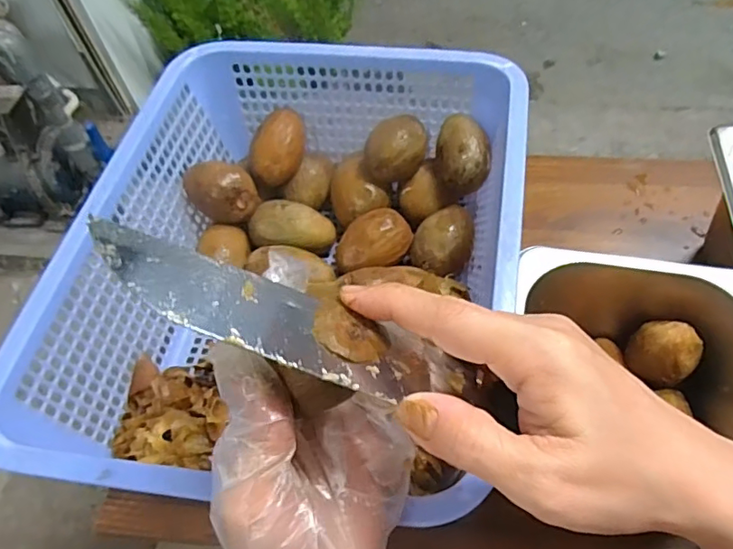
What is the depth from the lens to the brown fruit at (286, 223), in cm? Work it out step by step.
Edges: (248, 221), (336, 232)
True size across the line of sight ≈ 7.7 cm
Apparent size = √((336 - 248)² + (232 - 221)²) = 89 px
Focal length ≈ 550 px
Distance from the camera = focal length · true size / apparent size = 550 · 7.7 / 89 = 47.6 cm
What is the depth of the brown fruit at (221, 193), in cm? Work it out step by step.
Edges: (184, 192), (258, 192)
True size across the line of sight ≈ 6.1 cm
Apparent size = 258 - 184 = 74 px
Distance from the camera = focal length · true size / apparent size = 550 · 6.1 / 74 = 45.3 cm
